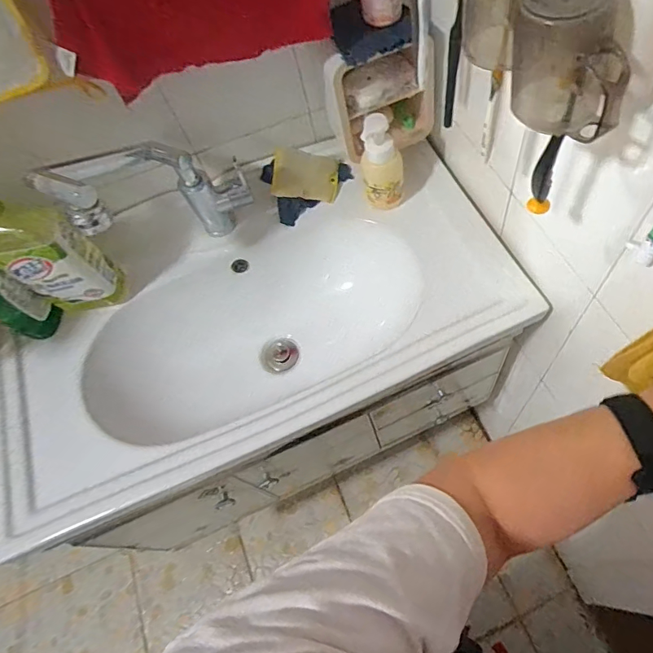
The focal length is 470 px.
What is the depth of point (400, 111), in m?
0.70
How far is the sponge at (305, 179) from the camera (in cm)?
81.3
